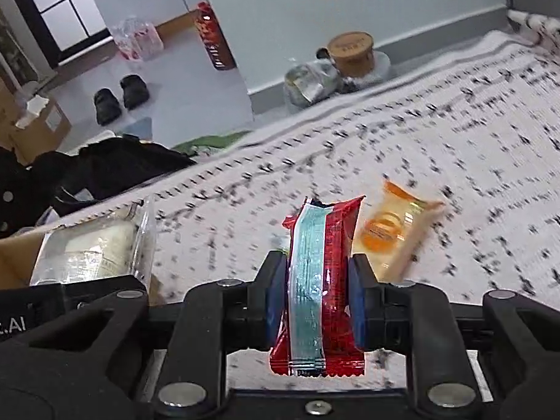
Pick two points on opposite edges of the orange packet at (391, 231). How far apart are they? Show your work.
Actual size ≈ 3.7 cm
Endpoints: (368, 218), (417, 245)
Size in pixels = √((417 − 368)² + (245 − 218)²) = 56 px
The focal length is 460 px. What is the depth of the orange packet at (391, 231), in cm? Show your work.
Distance from the camera = focal length × actual size ÷ size in pixels = 460 × 3.7 ÷ 56 = 30.4 cm
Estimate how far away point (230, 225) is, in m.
0.40
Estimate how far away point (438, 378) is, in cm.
6.1
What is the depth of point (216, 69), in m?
1.83
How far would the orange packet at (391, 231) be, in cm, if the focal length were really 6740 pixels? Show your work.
Distance from the camera = focal length × actual size ÷ size in pixels = 6740 × 3.7 ÷ 56 = 445.3 cm
